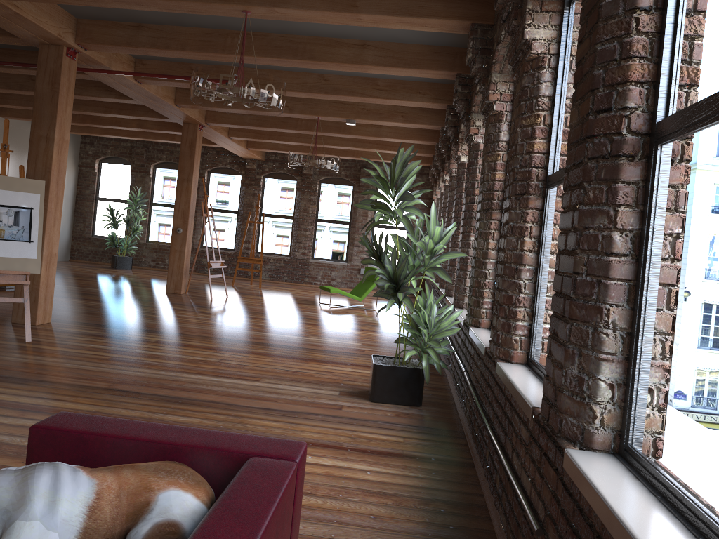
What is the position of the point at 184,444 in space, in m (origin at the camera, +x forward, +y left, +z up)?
(1.92, 0.54, -0.63)

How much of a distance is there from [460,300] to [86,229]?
13.0 m

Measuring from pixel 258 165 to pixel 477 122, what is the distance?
10378 millimetres

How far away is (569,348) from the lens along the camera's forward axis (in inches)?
81.8

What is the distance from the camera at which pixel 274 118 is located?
437 inches

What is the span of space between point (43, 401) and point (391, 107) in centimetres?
668

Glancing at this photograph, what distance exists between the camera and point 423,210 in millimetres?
15703

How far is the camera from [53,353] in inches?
219

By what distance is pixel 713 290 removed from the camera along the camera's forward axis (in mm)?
1484

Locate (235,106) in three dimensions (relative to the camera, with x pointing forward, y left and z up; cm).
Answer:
(569, 113, 123)

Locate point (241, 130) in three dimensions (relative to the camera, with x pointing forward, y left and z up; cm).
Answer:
(1262, 239, 223)

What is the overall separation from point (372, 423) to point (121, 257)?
1253cm

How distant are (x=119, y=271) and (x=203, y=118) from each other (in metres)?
5.30

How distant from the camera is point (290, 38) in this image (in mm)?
6615

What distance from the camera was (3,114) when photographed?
13.0m

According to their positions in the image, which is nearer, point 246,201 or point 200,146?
point 200,146

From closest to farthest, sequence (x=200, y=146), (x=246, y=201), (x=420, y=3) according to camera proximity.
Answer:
(x=420, y=3) → (x=200, y=146) → (x=246, y=201)

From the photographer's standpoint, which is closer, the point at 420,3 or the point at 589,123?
the point at 589,123

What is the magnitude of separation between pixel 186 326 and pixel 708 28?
22.9 ft

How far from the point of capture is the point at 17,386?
444 centimetres

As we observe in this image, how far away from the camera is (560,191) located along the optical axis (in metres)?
3.11

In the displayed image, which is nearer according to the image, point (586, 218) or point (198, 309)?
point (586, 218)

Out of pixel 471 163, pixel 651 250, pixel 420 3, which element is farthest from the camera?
pixel 471 163
